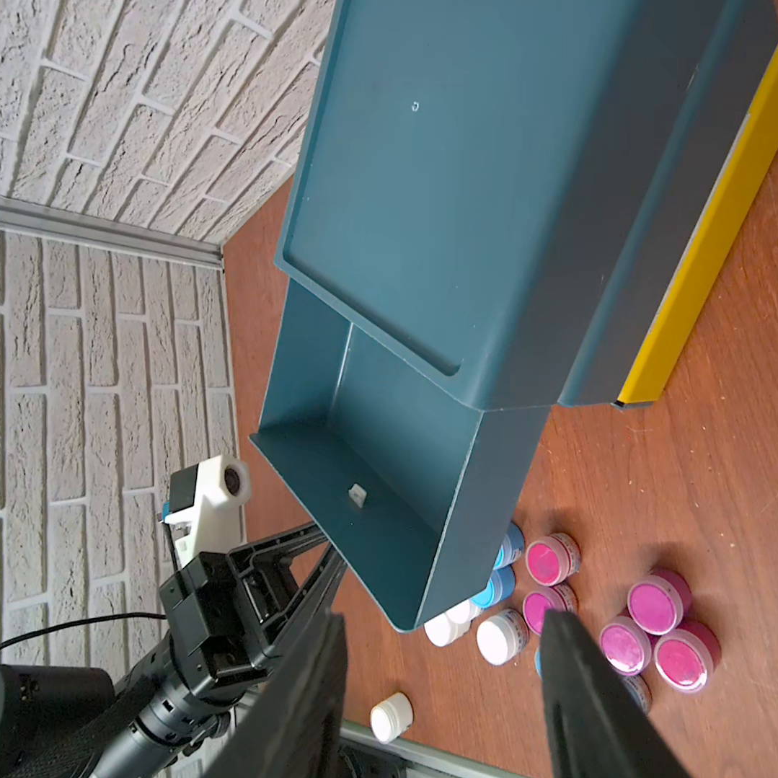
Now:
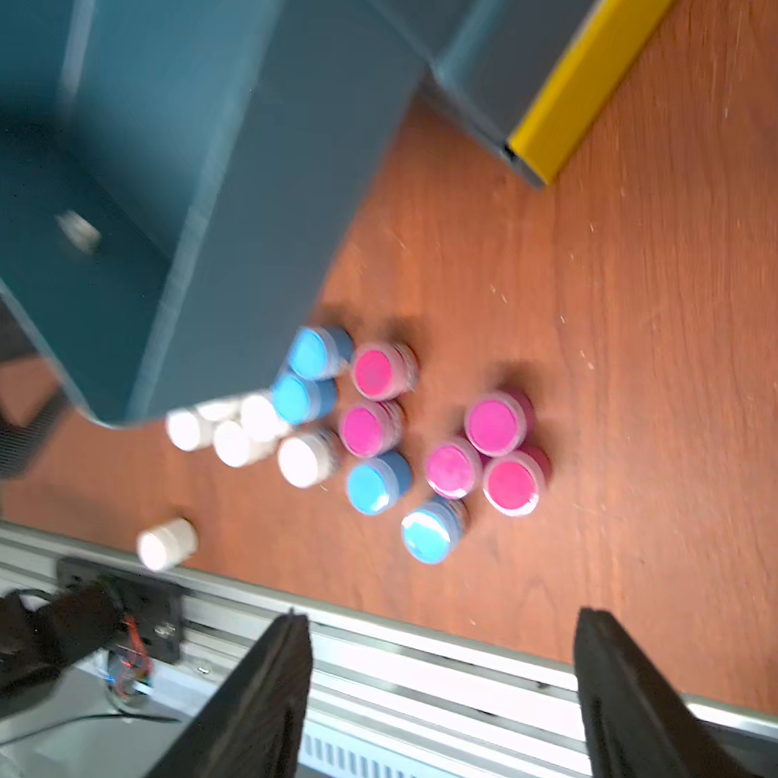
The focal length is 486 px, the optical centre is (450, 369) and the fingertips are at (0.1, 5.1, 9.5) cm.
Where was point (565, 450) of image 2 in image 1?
[728, 625]
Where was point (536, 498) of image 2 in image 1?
[706, 674]
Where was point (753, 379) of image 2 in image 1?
out of view
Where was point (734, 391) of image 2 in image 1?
out of view
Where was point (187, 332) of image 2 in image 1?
[440, 571]
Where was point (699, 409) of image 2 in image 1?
out of view
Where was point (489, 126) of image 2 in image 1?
[601, 399]
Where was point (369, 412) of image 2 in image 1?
[544, 595]
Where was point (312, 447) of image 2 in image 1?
[501, 627]
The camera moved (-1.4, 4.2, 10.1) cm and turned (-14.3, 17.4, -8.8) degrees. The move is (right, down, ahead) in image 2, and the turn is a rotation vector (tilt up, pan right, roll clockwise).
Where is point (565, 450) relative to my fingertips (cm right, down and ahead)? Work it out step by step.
Same point in image 1: (728, 625)
Lens distortion: small, but non-square pixels can throw off triangulation
Estimated depth: about 29.4 cm
Right of the camera: about 7.0 cm
Down from the camera: about 4.6 cm
Offset = (right, down, depth) - fingertips = (7.0, 4.6, 29.4) - (0.1, 5.1, 9.5) = (6.9, -0.5, 19.9) cm
Between the fingers? no
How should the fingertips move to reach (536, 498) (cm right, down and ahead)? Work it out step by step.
Same point in image 1: (706, 674)
Lens distortion: small, but non-square pixels can throw off triangulation
Estimated depth: about 27.3 cm
Right of the camera: about 4.9 cm
Down from the camera: about 6.8 cm
Offset = (right, down, depth) - fingertips = (4.9, 6.8, 27.3) - (0.1, 5.1, 9.5) = (4.8, 1.7, 17.8) cm
Between the fingers? no
